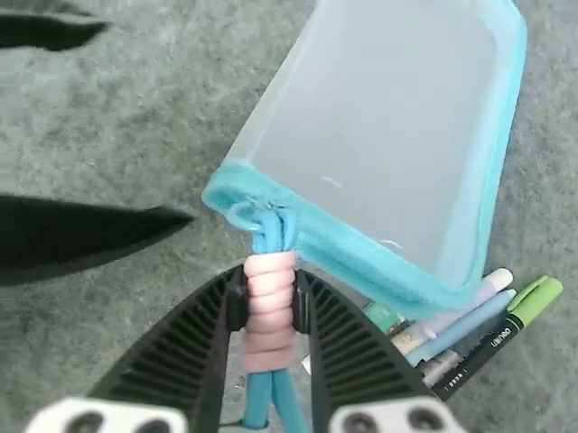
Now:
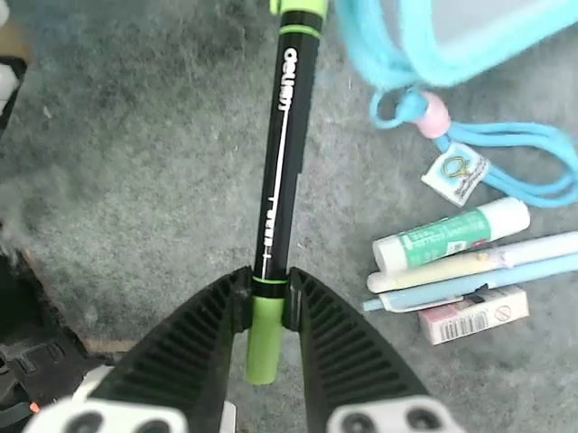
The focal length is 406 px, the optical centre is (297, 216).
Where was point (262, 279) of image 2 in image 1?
moved
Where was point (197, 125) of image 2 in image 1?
[116, 315]
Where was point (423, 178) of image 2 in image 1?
hidden
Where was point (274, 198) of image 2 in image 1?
hidden
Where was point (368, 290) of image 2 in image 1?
hidden
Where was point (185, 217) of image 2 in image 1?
hidden
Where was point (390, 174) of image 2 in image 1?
hidden
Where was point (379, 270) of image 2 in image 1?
hidden
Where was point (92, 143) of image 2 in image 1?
[32, 363]
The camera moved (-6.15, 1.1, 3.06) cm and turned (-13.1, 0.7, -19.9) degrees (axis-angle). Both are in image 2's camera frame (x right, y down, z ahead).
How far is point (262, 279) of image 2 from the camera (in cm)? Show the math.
Same point in image 1: it moved, so can't triangulate
Depth ≈ 12.9 cm
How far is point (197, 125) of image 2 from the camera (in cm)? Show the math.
Same point in image 1: (116, 315)
Lens distortion: small
Without the rotation = (116, 315) rotated by (13.1, -0.7, 19.9) degrees = (105, 155)
Parallax in x = 105 - 197 = -92 px
Pixels from centre = 105 - 297 = -192 px
Depth = (focal length · move right - pixels from centre · move ahead) / parallax = (406 · (-6.15) - (-192) · 3.06) / (-92) = (-2496.9 - (-587.52)) / (-92) = -1909.38 / (-92) = 20.8 cm
